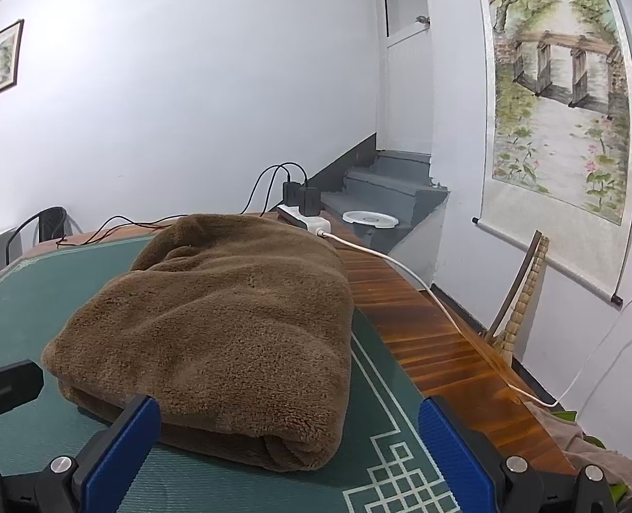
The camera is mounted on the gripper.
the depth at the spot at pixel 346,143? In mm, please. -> 2239 mm
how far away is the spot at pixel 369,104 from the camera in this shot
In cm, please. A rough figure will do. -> 218 cm
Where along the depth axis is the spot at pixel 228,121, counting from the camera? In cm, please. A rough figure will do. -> 194 cm
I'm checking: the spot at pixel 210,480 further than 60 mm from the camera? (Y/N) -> Y
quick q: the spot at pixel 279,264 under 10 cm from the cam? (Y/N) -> N
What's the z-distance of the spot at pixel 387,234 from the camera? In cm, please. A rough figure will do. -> 160 cm
